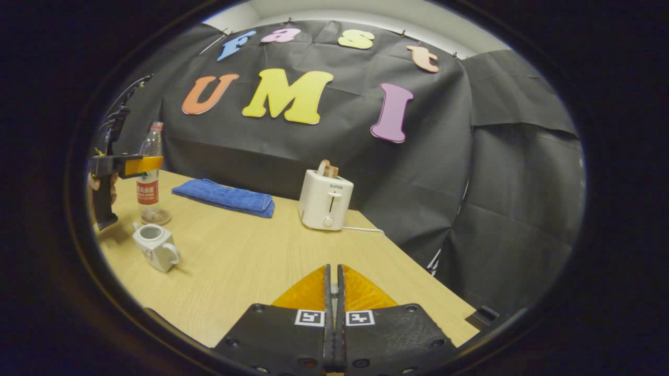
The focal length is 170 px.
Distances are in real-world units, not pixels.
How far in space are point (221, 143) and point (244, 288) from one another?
66.8 cm

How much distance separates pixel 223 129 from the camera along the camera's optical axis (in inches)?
22.56

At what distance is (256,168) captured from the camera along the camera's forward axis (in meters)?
0.637

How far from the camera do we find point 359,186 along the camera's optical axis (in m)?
0.684

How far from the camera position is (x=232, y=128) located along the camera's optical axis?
0.578 meters

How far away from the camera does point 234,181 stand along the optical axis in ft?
2.141

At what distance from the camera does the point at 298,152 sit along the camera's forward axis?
2.041 feet

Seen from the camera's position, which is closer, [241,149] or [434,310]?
[434,310]

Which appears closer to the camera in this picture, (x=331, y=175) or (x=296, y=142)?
(x=331, y=175)

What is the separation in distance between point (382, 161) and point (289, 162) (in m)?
0.360

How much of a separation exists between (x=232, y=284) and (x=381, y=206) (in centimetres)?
61.8

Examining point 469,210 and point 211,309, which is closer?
point 211,309

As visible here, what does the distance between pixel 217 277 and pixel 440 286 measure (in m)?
0.432

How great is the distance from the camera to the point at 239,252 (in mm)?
282

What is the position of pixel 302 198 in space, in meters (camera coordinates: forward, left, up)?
(0.575, 0.089, 0.020)

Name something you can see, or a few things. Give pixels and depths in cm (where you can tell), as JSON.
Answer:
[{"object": "white toaster", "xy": [325, 201], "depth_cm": 45.8}, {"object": "folded blue cloth", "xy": [225, 197], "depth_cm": 45.0}, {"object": "small white teapot", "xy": [154, 245]}, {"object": "coaster", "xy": [155, 216]}, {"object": "wooden table", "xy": [251, 261], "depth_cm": 26.8}]

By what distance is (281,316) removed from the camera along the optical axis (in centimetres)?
6.4

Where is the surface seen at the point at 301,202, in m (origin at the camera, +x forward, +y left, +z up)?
(0.572, 0.092, 0.004)
